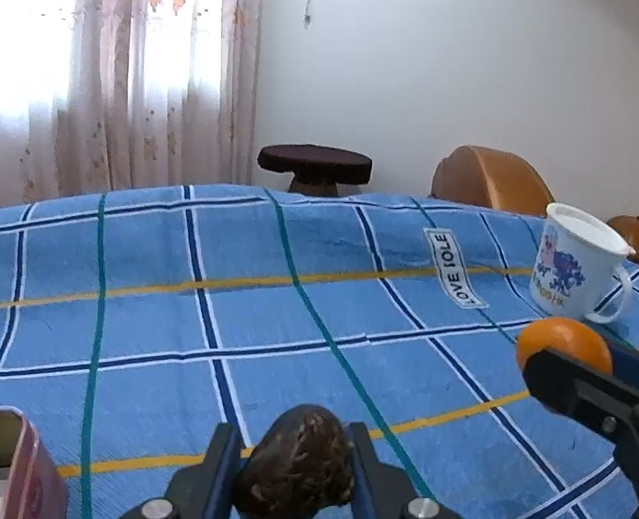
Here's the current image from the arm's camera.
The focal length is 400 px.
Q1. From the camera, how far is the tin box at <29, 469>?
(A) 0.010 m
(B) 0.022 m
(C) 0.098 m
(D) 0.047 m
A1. C

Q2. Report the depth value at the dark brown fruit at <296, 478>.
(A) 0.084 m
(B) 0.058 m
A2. A

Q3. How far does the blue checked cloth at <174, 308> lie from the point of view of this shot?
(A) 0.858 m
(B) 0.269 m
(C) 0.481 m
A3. B

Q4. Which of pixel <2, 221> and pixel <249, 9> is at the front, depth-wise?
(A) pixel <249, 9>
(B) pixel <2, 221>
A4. B

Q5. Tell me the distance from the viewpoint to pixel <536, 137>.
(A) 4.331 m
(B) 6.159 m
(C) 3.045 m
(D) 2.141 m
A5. D

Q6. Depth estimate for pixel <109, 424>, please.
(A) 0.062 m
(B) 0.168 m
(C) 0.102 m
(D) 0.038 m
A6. B

